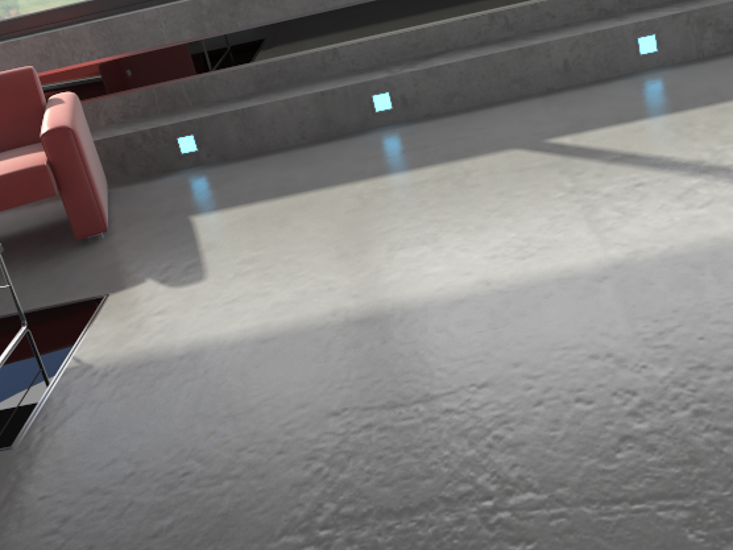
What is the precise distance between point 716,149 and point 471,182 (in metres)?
1.21

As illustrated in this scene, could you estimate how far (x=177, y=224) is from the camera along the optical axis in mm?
6412

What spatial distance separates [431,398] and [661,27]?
3.93 meters

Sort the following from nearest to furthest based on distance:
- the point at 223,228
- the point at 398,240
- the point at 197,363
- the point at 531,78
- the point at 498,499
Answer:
the point at 498,499
the point at 197,363
the point at 398,240
the point at 223,228
the point at 531,78

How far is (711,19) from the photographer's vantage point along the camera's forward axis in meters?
6.96

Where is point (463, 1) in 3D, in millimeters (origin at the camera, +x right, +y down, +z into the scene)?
(614, -1728, 7373)

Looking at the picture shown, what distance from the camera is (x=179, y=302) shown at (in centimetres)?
532

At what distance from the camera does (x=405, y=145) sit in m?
6.79

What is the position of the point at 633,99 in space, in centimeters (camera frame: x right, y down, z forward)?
(151, -99, 658)

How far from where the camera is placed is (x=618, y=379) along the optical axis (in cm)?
376

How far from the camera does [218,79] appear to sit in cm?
764

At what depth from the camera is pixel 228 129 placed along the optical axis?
7371 millimetres

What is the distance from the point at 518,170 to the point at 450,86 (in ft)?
4.80

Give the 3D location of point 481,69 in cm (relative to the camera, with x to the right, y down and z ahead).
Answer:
(71, -126, 714)

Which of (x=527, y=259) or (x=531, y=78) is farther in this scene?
(x=531, y=78)

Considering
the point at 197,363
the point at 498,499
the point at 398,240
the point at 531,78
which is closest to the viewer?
the point at 498,499

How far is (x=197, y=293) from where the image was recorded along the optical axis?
5.37 metres

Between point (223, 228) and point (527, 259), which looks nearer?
point (527, 259)

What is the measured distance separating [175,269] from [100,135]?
2.15 metres

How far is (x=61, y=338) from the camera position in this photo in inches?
207

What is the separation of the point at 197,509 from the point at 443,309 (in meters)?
1.38

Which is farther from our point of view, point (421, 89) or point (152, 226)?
point (421, 89)

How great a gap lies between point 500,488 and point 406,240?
2.17 m
